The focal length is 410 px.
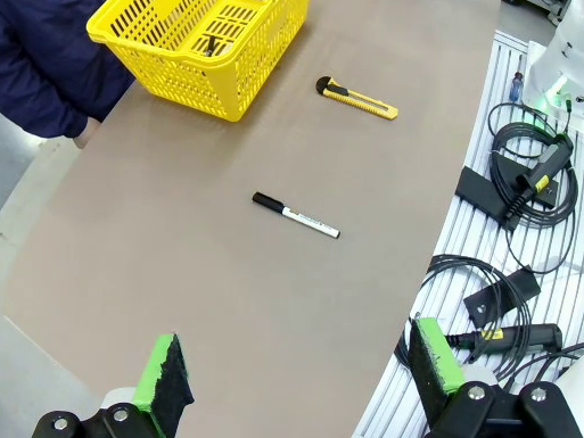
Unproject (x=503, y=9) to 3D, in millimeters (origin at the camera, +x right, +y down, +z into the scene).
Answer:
(1236, -1188, 1942)

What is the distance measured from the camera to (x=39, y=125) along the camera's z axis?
0.739 metres

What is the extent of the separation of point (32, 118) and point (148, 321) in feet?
1.682

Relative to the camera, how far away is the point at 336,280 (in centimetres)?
55.8

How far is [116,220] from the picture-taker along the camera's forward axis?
60.6cm

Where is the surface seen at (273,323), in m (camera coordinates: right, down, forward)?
(-0.024, 0.140, 0.540)

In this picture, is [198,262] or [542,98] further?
[542,98]

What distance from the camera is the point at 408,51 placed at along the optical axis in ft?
2.304

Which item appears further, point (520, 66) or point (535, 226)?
point (520, 66)

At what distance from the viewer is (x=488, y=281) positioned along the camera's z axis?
68.8 cm

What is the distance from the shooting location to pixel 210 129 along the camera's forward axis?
0.656m

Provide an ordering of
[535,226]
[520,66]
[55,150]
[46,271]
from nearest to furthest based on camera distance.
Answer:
1. [46,271]
2. [535,226]
3. [520,66]
4. [55,150]

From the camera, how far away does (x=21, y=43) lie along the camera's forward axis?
63.7 cm

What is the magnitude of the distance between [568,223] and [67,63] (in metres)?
1.075

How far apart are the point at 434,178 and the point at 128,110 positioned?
0.533 meters

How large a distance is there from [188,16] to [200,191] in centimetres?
35.6

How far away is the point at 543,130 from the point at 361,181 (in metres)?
0.510

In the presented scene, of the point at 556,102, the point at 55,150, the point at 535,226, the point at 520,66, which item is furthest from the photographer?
the point at 55,150

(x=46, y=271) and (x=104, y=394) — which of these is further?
(x=46, y=271)

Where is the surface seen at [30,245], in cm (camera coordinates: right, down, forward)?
(-44.0, 4.7, 59.8)

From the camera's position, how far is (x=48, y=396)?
1.295 meters

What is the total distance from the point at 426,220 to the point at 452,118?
7.66 inches

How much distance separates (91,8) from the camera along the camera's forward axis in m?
0.679
